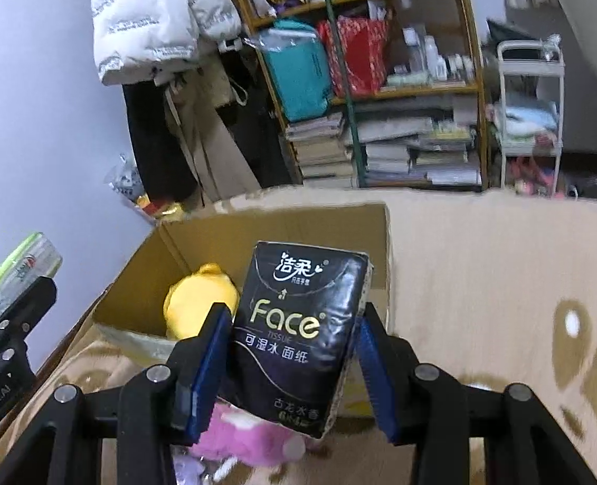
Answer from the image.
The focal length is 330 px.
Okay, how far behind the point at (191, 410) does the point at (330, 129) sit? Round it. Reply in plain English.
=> Around 38 in deeper.
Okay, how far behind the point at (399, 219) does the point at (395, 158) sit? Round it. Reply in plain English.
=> Around 24 in deeper.
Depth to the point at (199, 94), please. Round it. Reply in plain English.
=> Somewhere near 39 in.
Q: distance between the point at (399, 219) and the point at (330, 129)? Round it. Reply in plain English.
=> Looks like 27 in.
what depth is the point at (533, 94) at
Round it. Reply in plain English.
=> Approximately 31 in.
